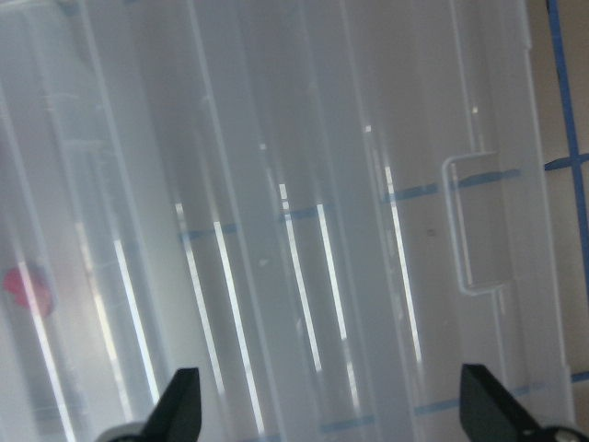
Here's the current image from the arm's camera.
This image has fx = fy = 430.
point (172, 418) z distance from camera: 11.4cm
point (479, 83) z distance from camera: 44.3cm
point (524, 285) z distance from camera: 46.7cm
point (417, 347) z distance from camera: 47.2cm
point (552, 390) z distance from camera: 48.2cm
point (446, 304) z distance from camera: 46.8cm
